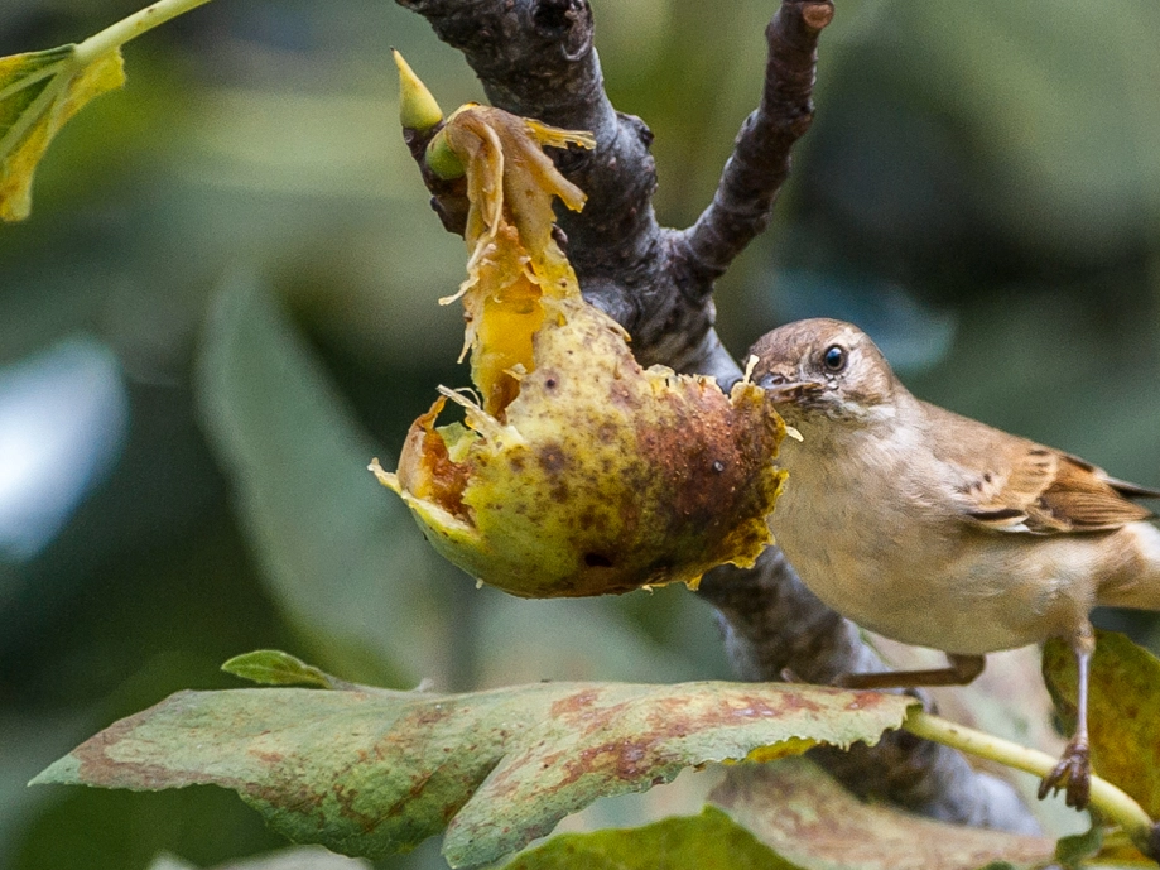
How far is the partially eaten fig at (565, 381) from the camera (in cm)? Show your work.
Edge pixels: (577, 131), (577, 598)
Physical size ≈ 7.2 cm
Size in the image = 598 − 131 = 467 px
Focal length ≈ 31360 px
Depth = focal length × physical size / size in the image = 31360 × 7.2 / 467 = 483.5 cm
